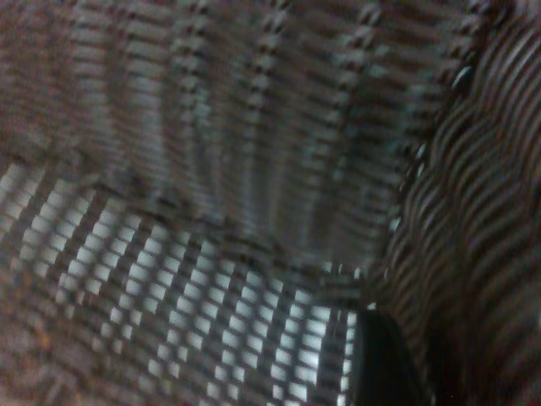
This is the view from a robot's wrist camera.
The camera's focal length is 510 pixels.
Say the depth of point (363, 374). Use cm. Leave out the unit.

9

